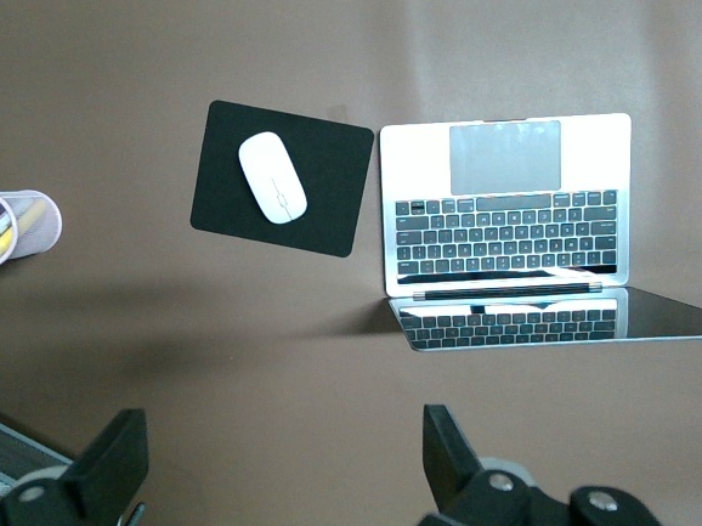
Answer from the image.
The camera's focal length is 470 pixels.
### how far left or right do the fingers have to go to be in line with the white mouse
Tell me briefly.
Something like 1.9 inches left.

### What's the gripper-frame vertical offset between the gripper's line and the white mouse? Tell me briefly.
4.3 inches up.

